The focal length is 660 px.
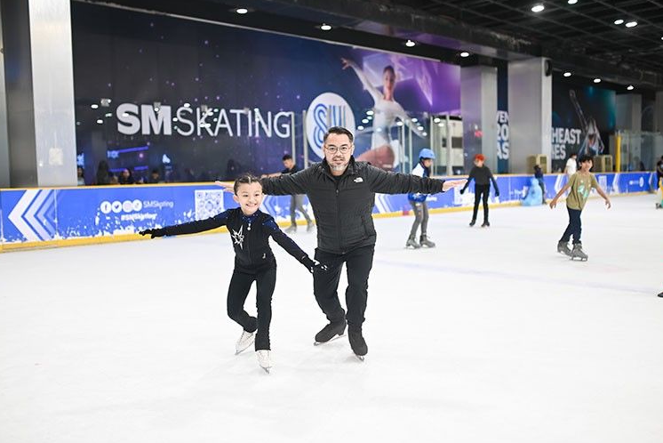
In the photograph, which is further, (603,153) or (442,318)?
(603,153)

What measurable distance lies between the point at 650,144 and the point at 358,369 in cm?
2805

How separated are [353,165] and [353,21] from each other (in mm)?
12143

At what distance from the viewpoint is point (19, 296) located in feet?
20.0

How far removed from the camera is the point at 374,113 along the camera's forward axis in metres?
19.5

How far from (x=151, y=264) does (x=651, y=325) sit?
564 cm

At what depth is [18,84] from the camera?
1077cm

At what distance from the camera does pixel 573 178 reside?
796 cm

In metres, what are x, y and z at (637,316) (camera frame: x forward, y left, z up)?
(4.90, -2.29, -0.71)

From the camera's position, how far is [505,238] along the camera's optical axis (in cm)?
1055

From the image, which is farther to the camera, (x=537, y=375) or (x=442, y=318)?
(x=442, y=318)

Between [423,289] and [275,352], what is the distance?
2445 mm

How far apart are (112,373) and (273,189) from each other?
138 cm

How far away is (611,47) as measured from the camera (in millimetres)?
22949

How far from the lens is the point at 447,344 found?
4.17m

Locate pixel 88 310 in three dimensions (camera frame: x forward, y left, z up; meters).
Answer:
(5.44, 2.01, -0.73)

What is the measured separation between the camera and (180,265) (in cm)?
795

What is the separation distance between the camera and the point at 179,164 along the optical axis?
15.1 meters

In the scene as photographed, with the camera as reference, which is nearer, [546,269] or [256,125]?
[546,269]

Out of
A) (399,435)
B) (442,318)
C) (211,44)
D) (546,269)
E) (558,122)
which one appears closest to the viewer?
(399,435)

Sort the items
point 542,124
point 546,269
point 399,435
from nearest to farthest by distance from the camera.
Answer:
point 399,435
point 546,269
point 542,124

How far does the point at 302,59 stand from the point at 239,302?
48.5ft

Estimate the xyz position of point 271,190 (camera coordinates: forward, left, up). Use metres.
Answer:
(3.99, 0.36, 0.19)
